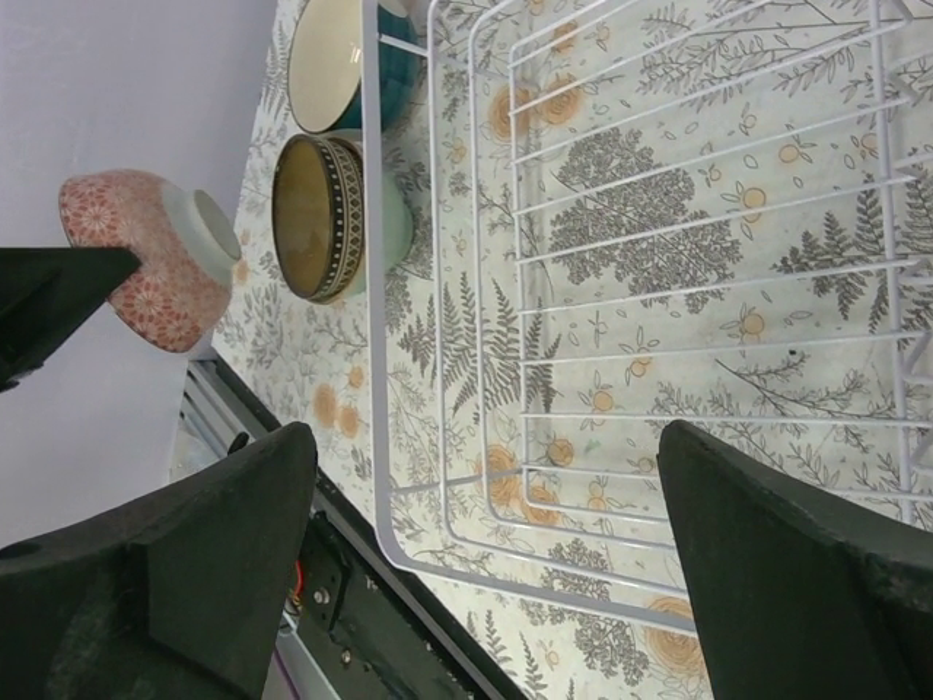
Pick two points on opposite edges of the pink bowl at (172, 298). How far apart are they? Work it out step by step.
Physical span ≈ 10.1 cm
Edges: (110, 171), (211, 328)
Span in the image = √((211 - 110)² + (328 - 171)²) = 187 px
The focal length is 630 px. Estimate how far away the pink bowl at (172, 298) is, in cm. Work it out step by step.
Depth = focal length × physical span / span in the image = 630 × 10.1 / 187 = 34.0 cm
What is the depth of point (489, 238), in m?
0.42
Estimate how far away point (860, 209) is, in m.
0.27
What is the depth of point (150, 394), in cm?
78.0
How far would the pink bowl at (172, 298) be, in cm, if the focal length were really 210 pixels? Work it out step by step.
Depth = focal length × physical span / span in the image = 210 × 10.1 / 187 = 11.3 cm
